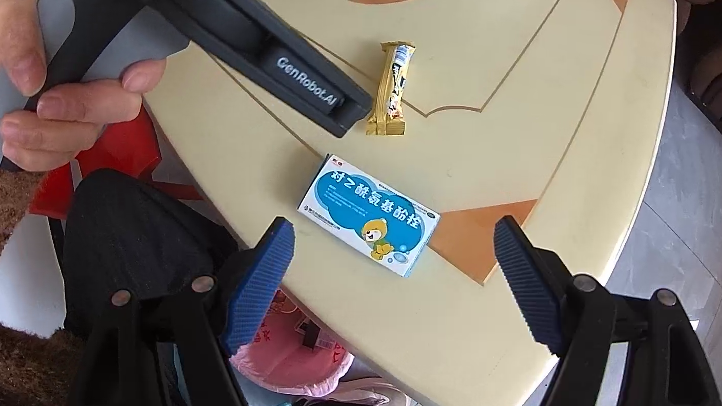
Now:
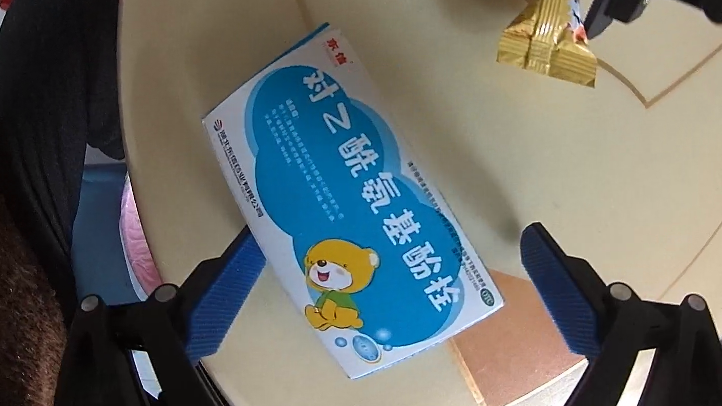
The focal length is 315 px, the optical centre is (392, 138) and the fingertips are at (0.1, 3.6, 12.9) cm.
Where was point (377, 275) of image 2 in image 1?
[388, 226]
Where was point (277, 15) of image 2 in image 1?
[301, 157]
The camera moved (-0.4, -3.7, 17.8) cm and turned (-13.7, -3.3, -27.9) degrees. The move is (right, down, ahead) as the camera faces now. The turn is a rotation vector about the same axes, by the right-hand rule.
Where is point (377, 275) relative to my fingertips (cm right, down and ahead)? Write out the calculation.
Same point in image 1: (388, 226)
Lens distortion: small
Without the rotation = (388, 226) rotated by (13.7, 3.3, 27.9) degrees = (384, 144)
Disparity in y = 144 - 275 = -131 px
Pixels from centre = 144 - 138 = 6 px
Depth = (focal length * move down - pixels from centre * move ahead) / disparity = (315 * (-3.7) - 6 * 17.8) / (-131) = (-1165.5 - 106.8) / (-131) = -1272.3 / (-131) = 9.7 cm
Right of the camera ≈ -0.5 cm
Down from the camera ≈ 4.6 cm
From the fingertips = (right, down, depth) - fingertips = (-0.5, 4.6, 9.7) - (0.1, 3.6, 12.9) = (-0.6, 1.0, -3.2) cm
Is that point where the fingertips would close? maybe
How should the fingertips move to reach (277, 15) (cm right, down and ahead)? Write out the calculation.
Same point in image 1: (301, 157)
Lens distortion: too large to triangulate
Estimated depth ≈ 13.1 cm
Right of the camera ≈ -5.3 cm
Down from the camera ≈ -5.7 cm
From the fingertips = (right, down, depth) - fingertips = (-5.3, -5.7, 13.1) - (0.1, 3.6, 12.9) = (-5.4, -9.3, 0.2) cm
Is that point where the fingertips would close? no
